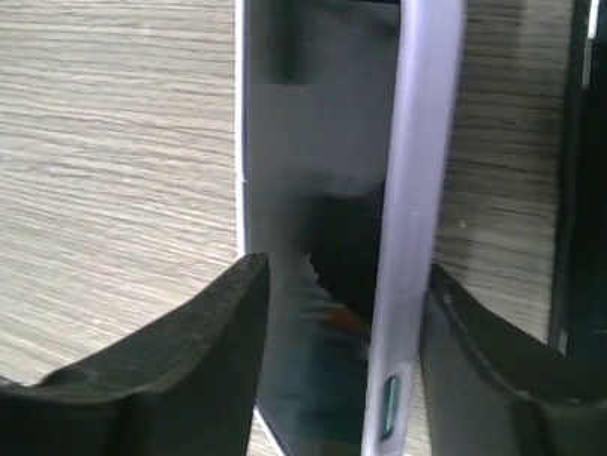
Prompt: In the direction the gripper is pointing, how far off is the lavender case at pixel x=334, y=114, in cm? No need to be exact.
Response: 1cm forward.

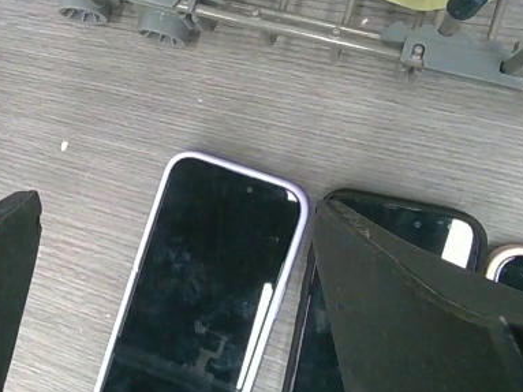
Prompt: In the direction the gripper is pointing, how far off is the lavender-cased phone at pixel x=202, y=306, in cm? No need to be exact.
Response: 3cm forward.

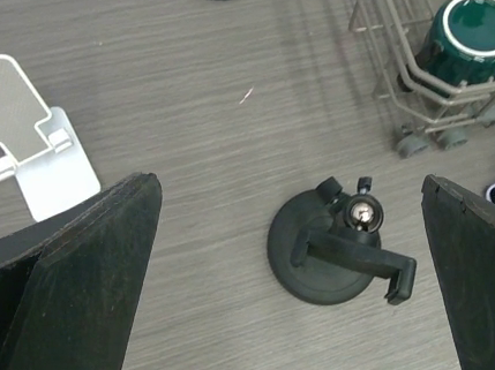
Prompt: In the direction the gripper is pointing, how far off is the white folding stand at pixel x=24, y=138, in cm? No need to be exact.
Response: 16cm forward.

